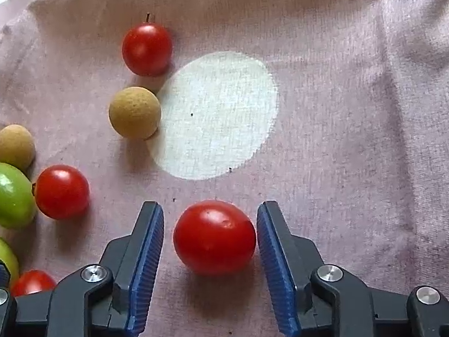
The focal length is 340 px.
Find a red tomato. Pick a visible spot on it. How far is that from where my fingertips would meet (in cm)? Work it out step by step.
Where the fingertips would meet: pixel (212, 217), depth ~ 12.9 cm
Red tomato: pixel (215, 239), depth ~ 10.9 cm
Ahead = object depth - fingertip depth = 10.9 - 12.9 = -2.0 cm
Right of the fingertips ~ 0.1 cm
Down from the fingertips ~ 0.2 cm
Straight-line distance = sqrt(ahead**2 + right**2 + down**2) = sqrt((-2.0)**2 + 0.1**2 + 0.2**2) = 2.0 cm
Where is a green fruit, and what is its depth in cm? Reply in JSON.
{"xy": [3, 189], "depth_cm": 14.7}
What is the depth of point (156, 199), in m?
0.151
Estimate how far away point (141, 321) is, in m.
0.072
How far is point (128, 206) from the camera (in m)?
0.153
